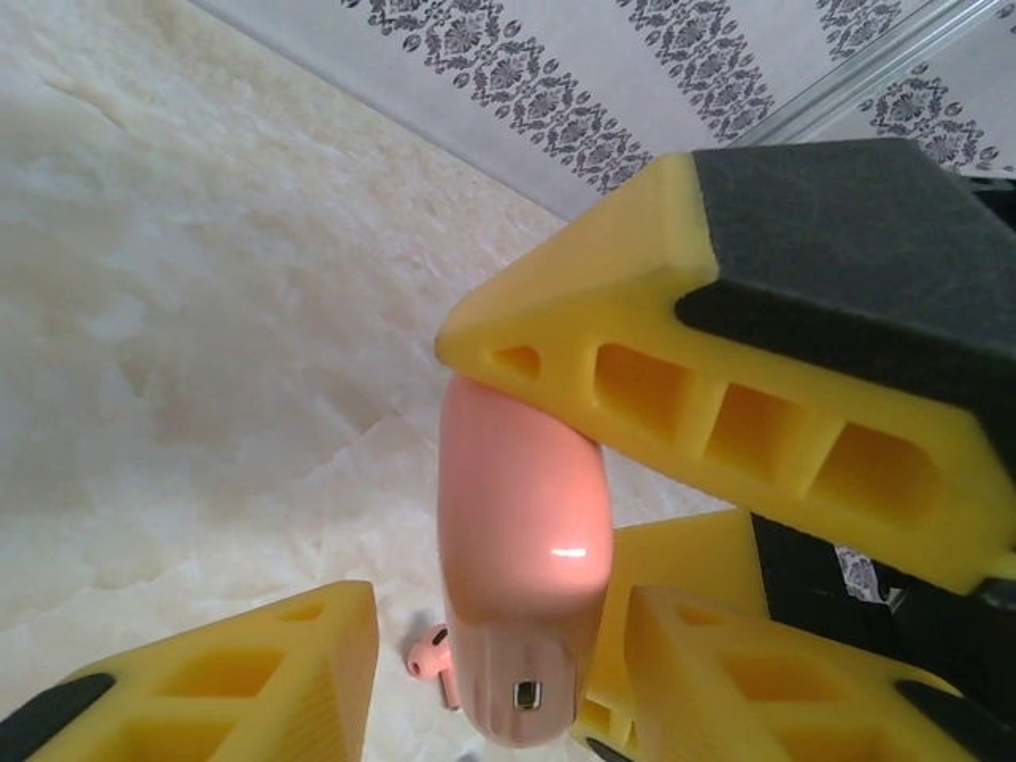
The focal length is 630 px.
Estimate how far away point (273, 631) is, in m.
0.076
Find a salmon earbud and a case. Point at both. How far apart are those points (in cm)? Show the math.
Salmon earbud: pixel (429, 656), depth ≈ 23.3 cm
Case: pixel (526, 540), depth ≈ 6.7 cm
Difference across the image ≈ 8.9 cm
Depth difference = 23.3 - 6.7 = 16.6 cm
Total distance = √(difference across the image² + depth difference²) = √(8.9² + 16.6²) = 18.8 cm
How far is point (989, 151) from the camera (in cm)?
61.4
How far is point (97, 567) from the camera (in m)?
0.172
